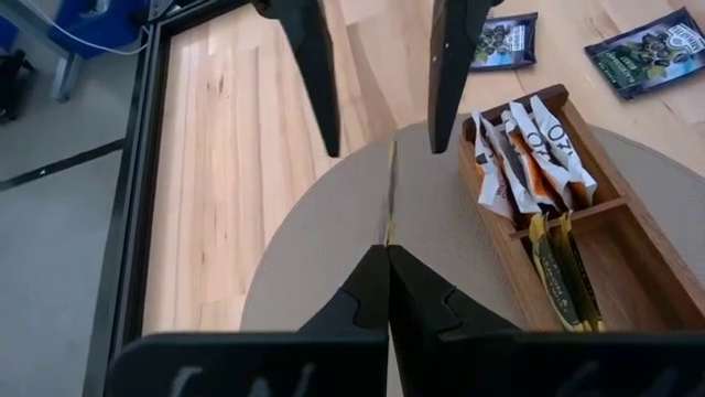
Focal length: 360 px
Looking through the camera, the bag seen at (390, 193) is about 30.3 centimetres away.
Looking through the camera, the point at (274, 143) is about 36.4 centimetres away.
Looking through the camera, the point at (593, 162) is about 22.1 centimetres away.
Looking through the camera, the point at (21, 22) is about 198.8 centimetres away.
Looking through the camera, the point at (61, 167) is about 181.8 centimetres away.
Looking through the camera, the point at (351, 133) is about 34.1 centimetres away.
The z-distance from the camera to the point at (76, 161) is 179.9 centimetres.
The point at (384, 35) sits 37.9 centimetres from the camera.
